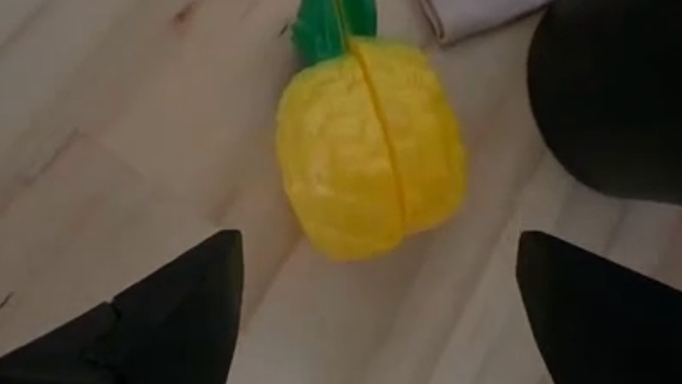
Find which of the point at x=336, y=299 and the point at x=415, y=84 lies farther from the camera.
The point at x=336, y=299.

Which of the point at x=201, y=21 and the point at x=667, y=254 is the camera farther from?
The point at x=667, y=254.

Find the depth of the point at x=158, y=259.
6 inches.

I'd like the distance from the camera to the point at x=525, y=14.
8 inches.

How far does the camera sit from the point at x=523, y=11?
8 inches.

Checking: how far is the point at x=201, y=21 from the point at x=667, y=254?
7 inches.

